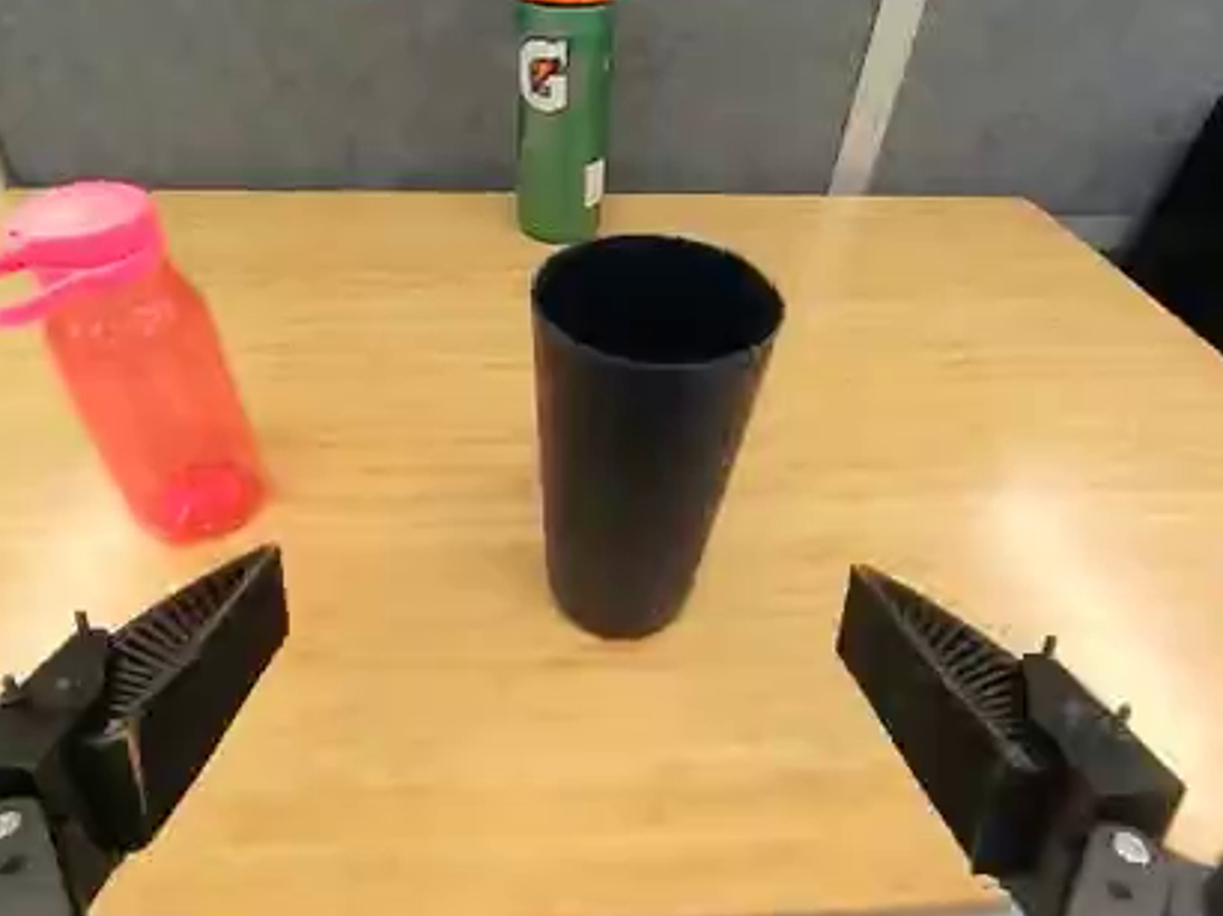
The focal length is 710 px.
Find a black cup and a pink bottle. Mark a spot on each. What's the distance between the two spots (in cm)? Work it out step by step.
Black cup: at (657, 326), depth ≈ 30.4 cm
Pink bottle: at (132, 341), depth ≈ 28.3 cm
Offset in the image plane ≈ 21.2 cm
Depth offset = 30.4 - 28.3 = 2.1 cm
Distance = √(offset in the image plane² + depth offset²) = √(21.2² + 2.1²) = 21.3 cm
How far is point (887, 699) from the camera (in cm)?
16.1
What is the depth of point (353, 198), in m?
0.679
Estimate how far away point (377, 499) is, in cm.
39.3
